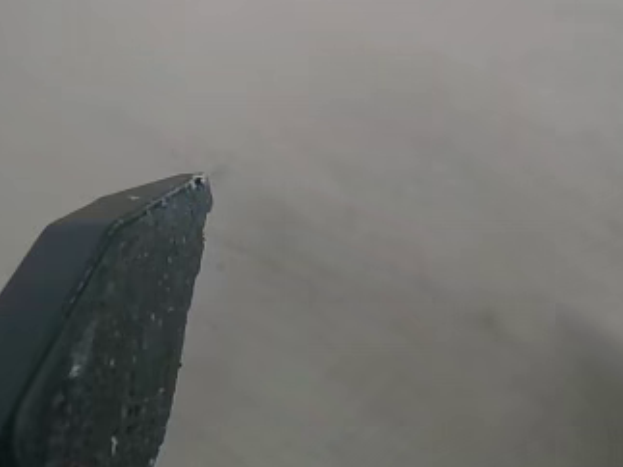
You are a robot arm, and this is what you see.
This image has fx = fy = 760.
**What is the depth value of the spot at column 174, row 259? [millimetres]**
It's roughly 96 mm from the lens.

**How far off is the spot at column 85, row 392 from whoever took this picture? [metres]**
Its depth is about 0.070 m.

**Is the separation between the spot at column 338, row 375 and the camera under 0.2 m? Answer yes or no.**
Yes

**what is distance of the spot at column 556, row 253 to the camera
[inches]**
About 4.8 in.

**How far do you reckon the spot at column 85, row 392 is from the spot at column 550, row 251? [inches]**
~3.1 in

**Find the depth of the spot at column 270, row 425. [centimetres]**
Estimated at 10.7 cm.

